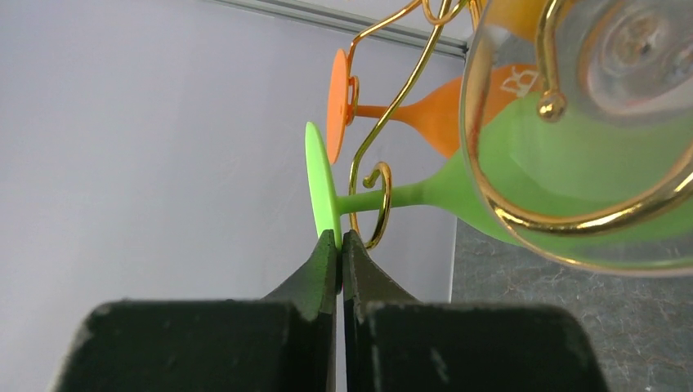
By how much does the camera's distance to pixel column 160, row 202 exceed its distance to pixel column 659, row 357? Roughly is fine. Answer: 33 cm.
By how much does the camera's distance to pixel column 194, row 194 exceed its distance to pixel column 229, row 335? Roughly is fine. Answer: 65 cm.
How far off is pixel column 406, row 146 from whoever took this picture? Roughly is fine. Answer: 79 cm.
